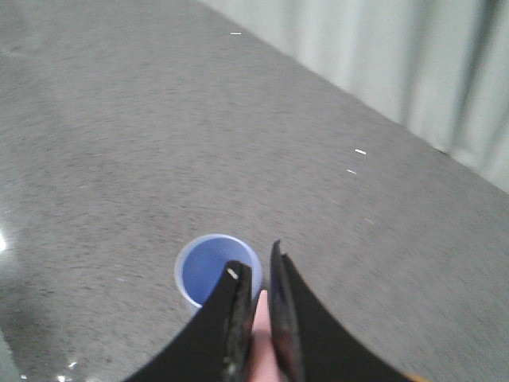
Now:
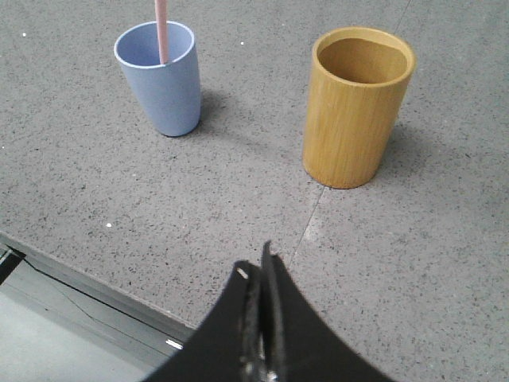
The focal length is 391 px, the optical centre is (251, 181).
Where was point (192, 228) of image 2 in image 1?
out of view
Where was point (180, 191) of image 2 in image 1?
out of view
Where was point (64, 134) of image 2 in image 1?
[113, 281]
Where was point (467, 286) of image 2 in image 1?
out of view
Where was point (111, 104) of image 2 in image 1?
[167, 260]
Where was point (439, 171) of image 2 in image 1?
out of view
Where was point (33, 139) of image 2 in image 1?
[85, 275]
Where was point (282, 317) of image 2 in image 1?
on the gripper
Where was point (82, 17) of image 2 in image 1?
[183, 135]
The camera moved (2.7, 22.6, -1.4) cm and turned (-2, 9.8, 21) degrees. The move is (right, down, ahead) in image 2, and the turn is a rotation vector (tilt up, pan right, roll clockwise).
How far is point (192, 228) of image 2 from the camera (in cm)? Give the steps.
Match in image 1: out of view, so can't triangulate
Estimated depth ≈ 37.8 cm
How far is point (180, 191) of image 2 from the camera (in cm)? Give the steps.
Match in image 1: out of view, so can't triangulate
Estimated depth ≈ 40.6 cm
